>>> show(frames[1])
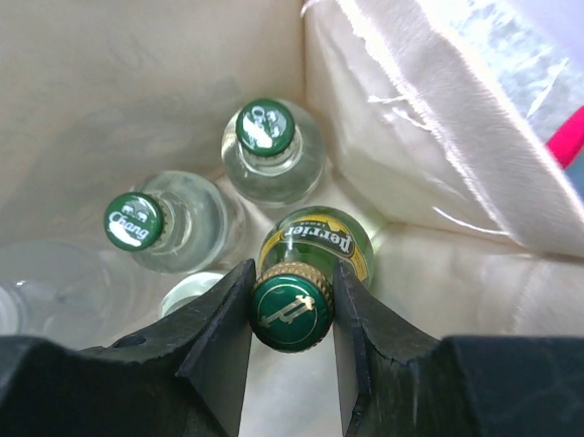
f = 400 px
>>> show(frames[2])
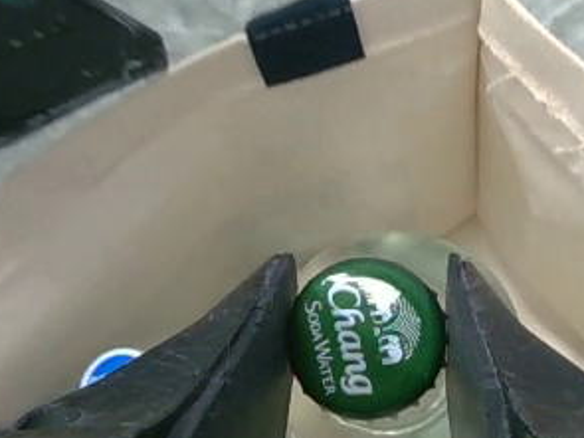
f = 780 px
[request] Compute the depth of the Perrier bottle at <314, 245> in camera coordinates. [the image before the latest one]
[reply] Roughly 17.5 centimetres.
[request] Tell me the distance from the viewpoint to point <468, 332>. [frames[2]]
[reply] Roughly 10.8 centimetres.
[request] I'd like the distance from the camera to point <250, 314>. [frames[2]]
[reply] Roughly 11.1 centimetres.
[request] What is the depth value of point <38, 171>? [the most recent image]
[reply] Roughly 26.7 centimetres.
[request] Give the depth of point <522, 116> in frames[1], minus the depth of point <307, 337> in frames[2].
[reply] 24.4 centimetres.
